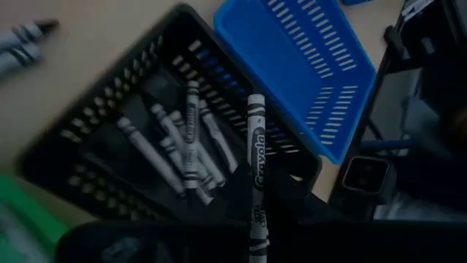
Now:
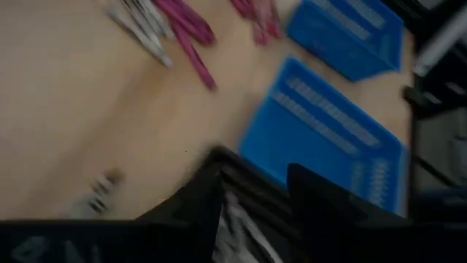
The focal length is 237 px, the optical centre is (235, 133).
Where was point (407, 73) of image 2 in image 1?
[396, 13]
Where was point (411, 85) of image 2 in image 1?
[395, 26]
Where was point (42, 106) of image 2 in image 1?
out of view
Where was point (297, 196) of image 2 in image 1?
on the gripper
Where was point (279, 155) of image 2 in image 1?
[252, 58]
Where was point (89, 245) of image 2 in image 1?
on the gripper
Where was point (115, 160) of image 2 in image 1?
[50, 6]
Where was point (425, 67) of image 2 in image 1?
[414, 12]
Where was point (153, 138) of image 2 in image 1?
out of view
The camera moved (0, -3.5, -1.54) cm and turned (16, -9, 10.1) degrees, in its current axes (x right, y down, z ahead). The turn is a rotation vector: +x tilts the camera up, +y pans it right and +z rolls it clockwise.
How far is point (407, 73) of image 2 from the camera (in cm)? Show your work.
In image 1: (396, 13)
Lens distortion: small
Corrected for the turn = (396, 13) rotated by (-16, 9, -10.1) degrees = (414, 50)
Parallax in y = 50 − 73 = -23 px
Pixels from centre = 50 − 133 = -83 px
Depth = (focal length × move down − pixels from centre × move ahead) ÷ parallax = (237 × (-3.5) − (-83) × (-1.54)) ÷ (-23) = (-829.5 − 127.82) ÷ (-23) = -957.32 ÷ (-23) = 41.6 cm
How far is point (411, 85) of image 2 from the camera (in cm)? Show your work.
In image 1: (395, 26)
Lens distortion: small
Corrected for the turn = (395, 26) rotated by (-16, 9, -10.1) degrees = (418, 62)
Parallax in y = 62 − 85 = -23 px
Pixels from centre = 62 − 133 = -71 px
Depth = (focal length × move down − pixels from centre × move ahead) ÷ parallax = (237 × (-3.5) − (-71) × (-1.54)) ÷ (-23) = (-829.5 − 109.34) ÷ (-23) = -938.84 ÷ (-23) = 40.8 cm
